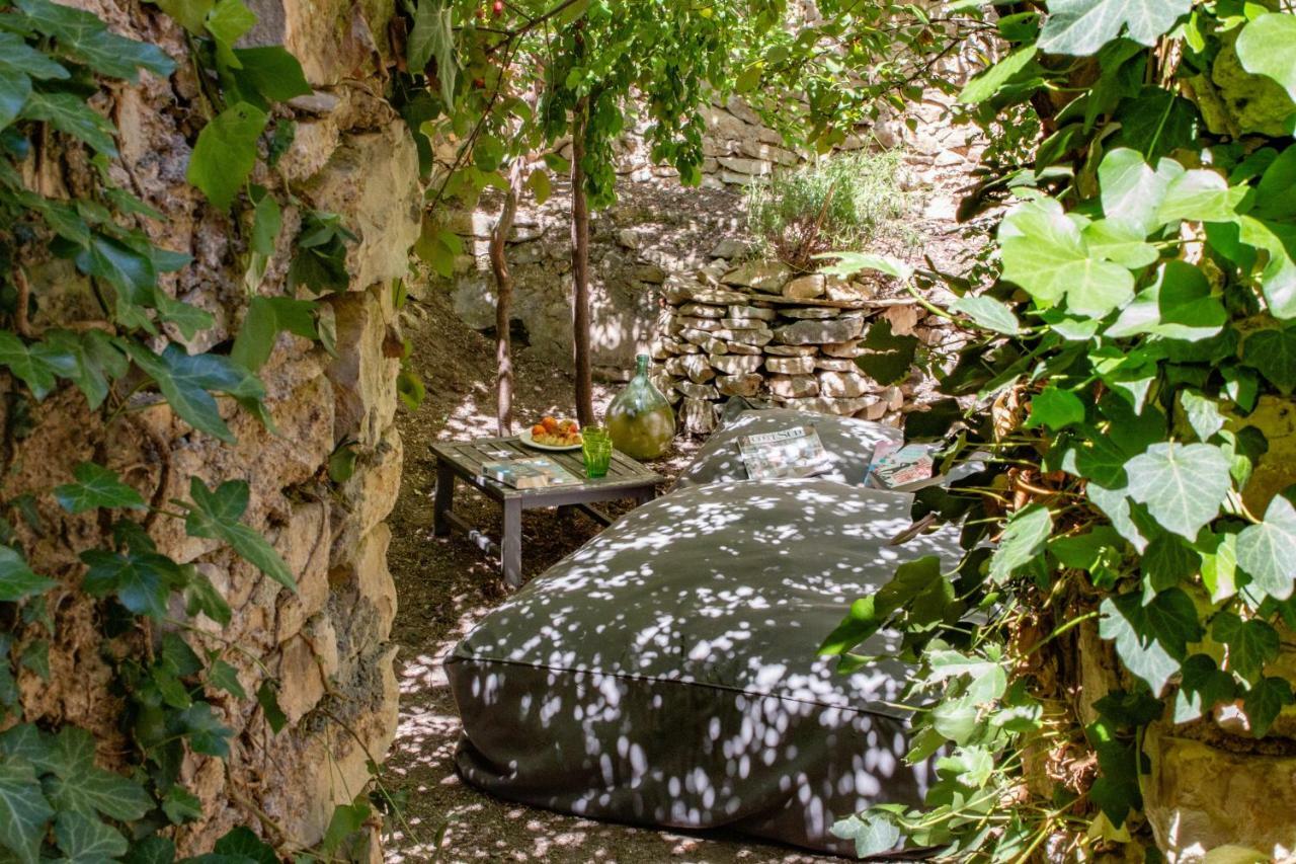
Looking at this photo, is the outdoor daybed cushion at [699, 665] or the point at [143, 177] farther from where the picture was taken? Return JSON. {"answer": "outdoor daybed cushion at [699, 665]"}
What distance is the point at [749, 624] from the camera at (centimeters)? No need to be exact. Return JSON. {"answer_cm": 429}
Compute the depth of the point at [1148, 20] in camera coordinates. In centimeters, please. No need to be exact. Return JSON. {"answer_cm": 245}
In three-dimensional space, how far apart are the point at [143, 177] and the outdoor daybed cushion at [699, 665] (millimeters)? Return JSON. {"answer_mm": 1998}
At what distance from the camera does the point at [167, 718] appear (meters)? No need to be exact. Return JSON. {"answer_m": 2.67}
